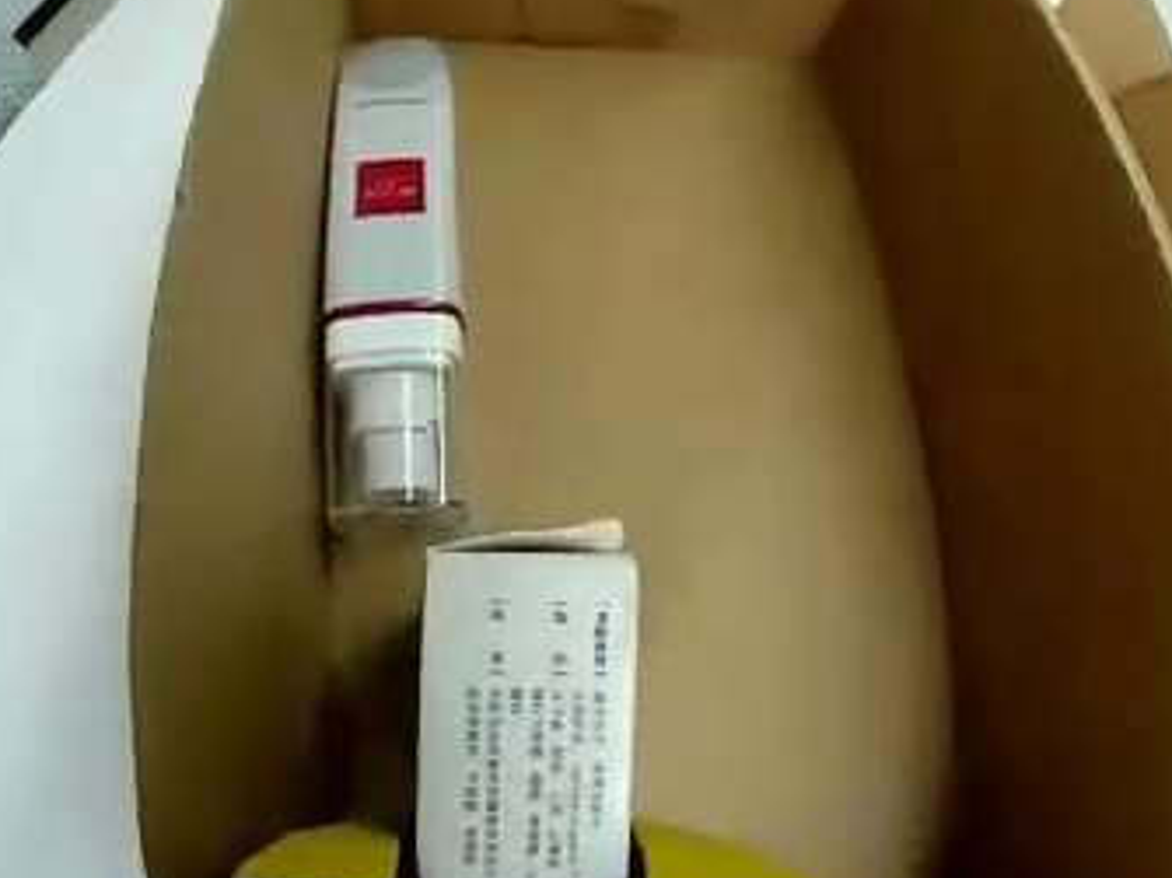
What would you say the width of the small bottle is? Close to 2.6 cm.
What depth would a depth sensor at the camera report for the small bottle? I'd estimate 14.6 cm.
